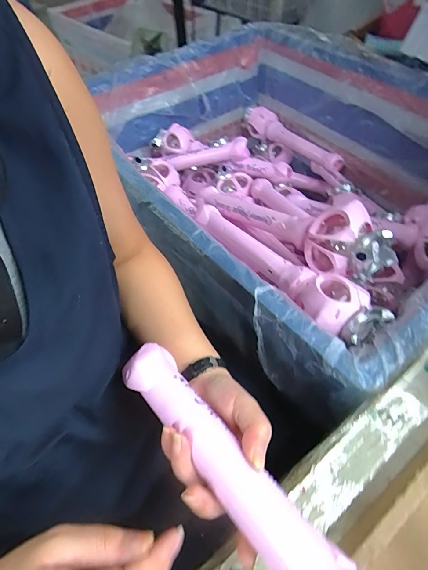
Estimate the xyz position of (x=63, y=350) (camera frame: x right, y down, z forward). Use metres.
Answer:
(-0.102, 0.044, 0.230)

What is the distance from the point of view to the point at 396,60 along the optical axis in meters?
0.74

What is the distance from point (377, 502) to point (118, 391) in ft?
0.81

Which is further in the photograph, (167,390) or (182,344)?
(182,344)

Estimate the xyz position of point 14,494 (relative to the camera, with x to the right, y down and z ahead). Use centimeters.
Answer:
(-16.3, 17.2, 27.9)

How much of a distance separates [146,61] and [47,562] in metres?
0.87

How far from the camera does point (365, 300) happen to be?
0.42 m

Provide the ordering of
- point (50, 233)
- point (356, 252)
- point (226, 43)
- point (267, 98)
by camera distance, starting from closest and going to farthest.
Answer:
point (50, 233) < point (356, 252) < point (226, 43) < point (267, 98)

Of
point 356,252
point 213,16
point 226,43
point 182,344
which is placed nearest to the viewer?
point 182,344

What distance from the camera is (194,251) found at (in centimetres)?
45.8

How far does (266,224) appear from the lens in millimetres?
546

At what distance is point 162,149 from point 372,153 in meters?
0.51

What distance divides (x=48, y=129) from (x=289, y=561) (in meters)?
0.29

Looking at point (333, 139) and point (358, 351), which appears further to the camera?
point (333, 139)

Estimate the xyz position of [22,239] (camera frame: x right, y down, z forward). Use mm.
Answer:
(-110, -26, 196)

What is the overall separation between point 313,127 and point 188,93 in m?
0.34

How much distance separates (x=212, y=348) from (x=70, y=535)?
19.3 centimetres

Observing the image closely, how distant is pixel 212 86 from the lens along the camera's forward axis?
3.018ft

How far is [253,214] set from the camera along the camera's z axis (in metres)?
0.56

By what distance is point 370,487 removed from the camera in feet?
0.97

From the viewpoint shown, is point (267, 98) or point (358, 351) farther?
point (267, 98)

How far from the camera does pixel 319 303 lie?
0.41 metres

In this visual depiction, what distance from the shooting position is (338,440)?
0.32 meters
